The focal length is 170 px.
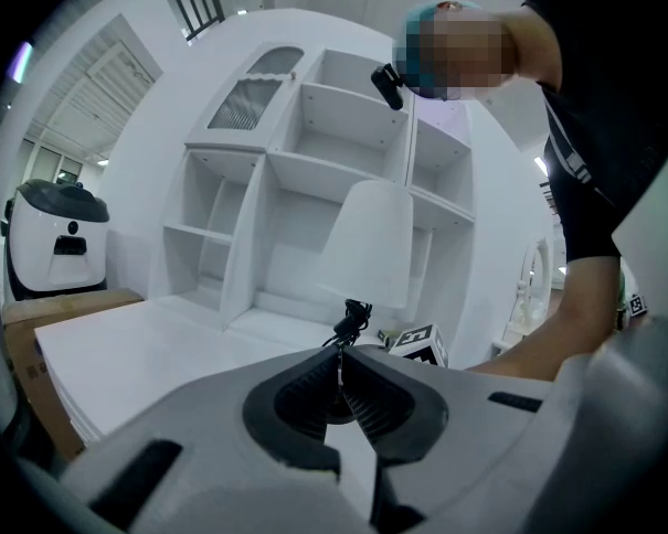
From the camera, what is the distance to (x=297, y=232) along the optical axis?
0.635m

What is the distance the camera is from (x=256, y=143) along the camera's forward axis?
35.9 cm

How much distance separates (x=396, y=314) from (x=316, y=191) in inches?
23.73

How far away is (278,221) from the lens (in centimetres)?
62.5

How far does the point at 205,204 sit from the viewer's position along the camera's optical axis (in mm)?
525

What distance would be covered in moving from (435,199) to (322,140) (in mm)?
539

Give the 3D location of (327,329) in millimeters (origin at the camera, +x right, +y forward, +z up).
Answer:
(-25, 595, -231)

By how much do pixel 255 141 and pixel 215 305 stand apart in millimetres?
532

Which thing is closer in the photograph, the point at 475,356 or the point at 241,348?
the point at 241,348

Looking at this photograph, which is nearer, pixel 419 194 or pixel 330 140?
pixel 419 194

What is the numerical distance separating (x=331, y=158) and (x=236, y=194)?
1.389 feet

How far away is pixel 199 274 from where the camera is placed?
1.939 feet

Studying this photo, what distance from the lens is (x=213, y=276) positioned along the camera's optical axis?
0.602 m

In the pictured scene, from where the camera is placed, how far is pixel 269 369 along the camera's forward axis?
0.069 metres

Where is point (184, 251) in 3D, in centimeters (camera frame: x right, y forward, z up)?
(-53.3, 48.3, 5.6)

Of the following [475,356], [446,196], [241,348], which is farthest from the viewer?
[446,196]

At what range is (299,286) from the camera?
0.645 m

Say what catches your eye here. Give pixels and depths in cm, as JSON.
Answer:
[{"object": "shade", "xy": [370, 244], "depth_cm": 20.9}]
